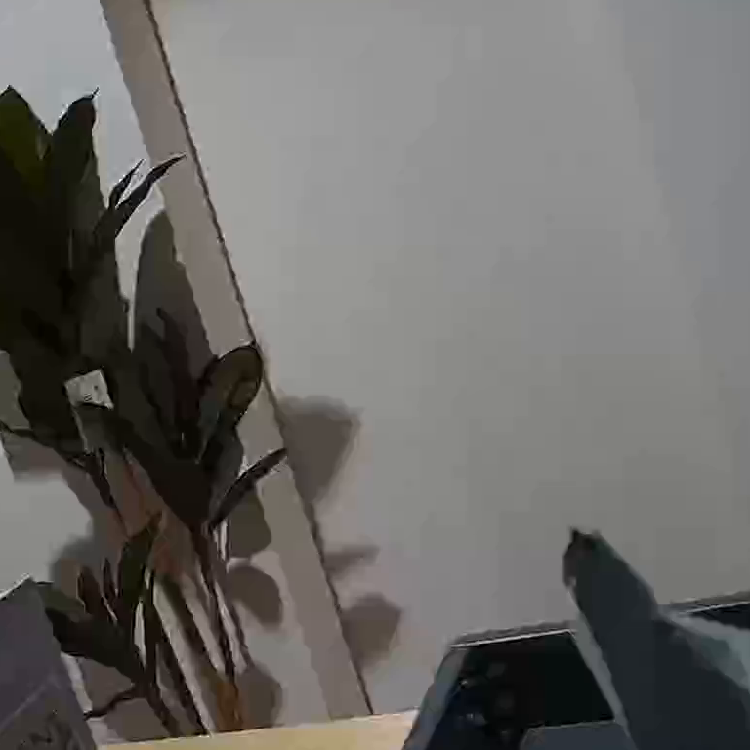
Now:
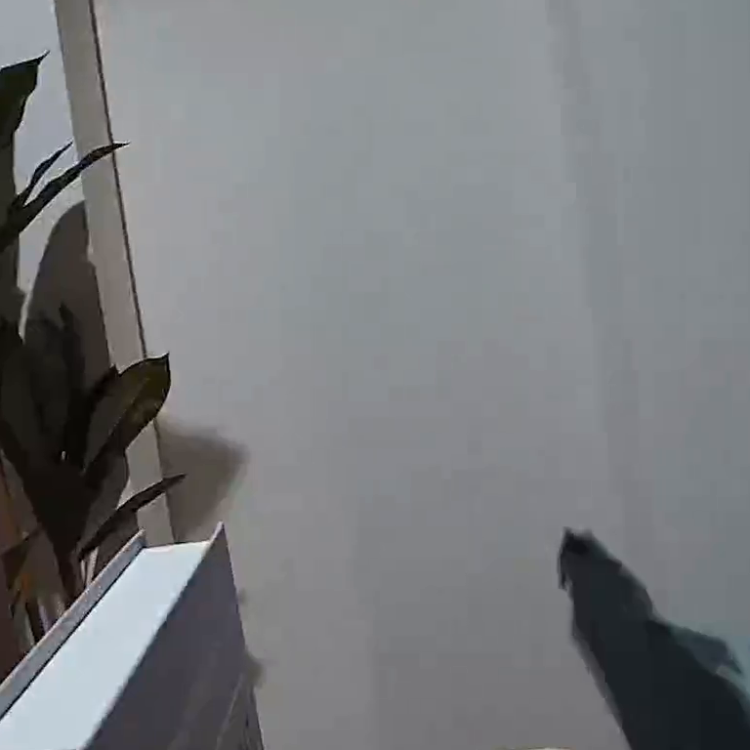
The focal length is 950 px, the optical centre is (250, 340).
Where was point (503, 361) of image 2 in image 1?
[591, 298]
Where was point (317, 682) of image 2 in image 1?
[455, 622]
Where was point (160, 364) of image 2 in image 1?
[250, 350]
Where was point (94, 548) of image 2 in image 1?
[222, 521]
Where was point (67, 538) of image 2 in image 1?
[196, 515]
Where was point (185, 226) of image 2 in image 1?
[269, 211]
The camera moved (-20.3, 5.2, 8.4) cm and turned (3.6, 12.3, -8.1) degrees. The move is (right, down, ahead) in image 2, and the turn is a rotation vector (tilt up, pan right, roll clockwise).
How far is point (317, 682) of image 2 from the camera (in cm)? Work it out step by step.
Match in image 1: (455, 622)
Lens distortion: small
Without the rotation = (455, 622) rotated by (-3.6, -12.3, 8.1) degrees = (205, 694)
Parallax in x = 205 - 317 = -112 px
Pixels from centre = 205 - 250 = -45 px
Depth = (focal length * move right - pixels from centre * move ahead) / parallax = (950 * (-20.3) - (-45) * 8.4) / (-112) = (-19285 - (-378)) / (-112) = -18907 / (-112) = 168.8 cm
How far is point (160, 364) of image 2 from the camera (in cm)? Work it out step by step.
Match in image 1: (250, 350)
Lens distortion: small
Without the rotation = (250, 350) rotated by (-3.6, -12.3, 8.1) degrees = (37, 396)
Parallax in x = 37 - 160 = -123 px
Pixels from centre = 37 - 250 = -213 px
Depth = (focal length * move right - pixels from centre * move ahead) / parallax = (950 * (-20.3) - (-213) * 8.4) / (-123) = (-19285 - (-1789.2)) / (-123) = -17495.8 / (-123) = 142.2 cm
